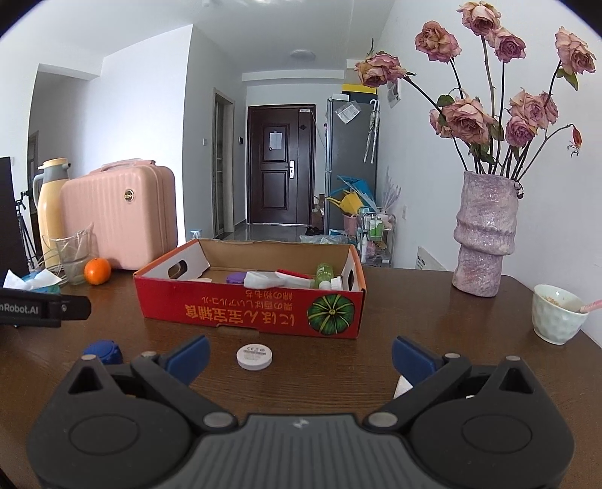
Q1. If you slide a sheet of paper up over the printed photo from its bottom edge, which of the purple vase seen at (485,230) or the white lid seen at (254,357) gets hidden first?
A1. The white lid

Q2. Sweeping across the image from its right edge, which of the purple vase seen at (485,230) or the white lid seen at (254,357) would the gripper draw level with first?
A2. The purple vase

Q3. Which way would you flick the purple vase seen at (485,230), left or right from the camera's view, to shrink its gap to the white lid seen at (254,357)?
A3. Left

